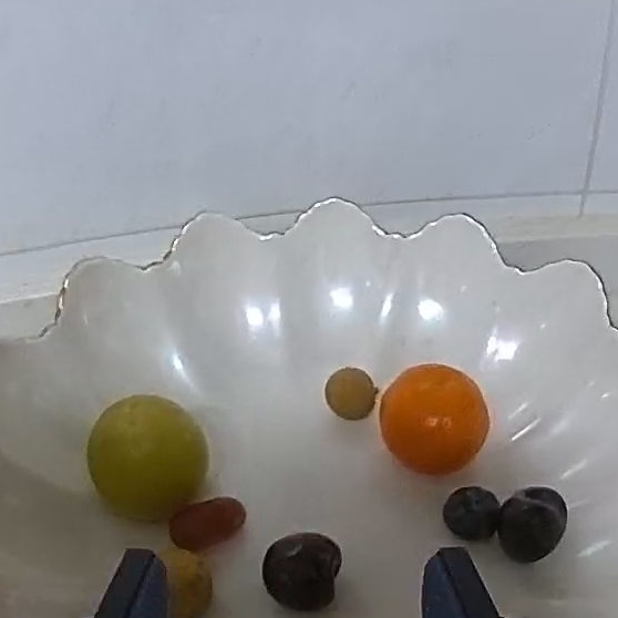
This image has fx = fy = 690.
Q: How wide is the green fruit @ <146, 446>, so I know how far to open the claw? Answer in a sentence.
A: The green fruit @ <146, 446> is approximately 4.6 centimetres in width.
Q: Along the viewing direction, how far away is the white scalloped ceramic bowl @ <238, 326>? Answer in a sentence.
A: The distance from the camera to the white scalloped ceramic bowl @ <238, 326> is 31.7 centimetres.
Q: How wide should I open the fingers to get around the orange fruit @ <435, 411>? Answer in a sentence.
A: Width-wise, the orange fruit @ <435, 411> comes in at 4.4 centimetres.
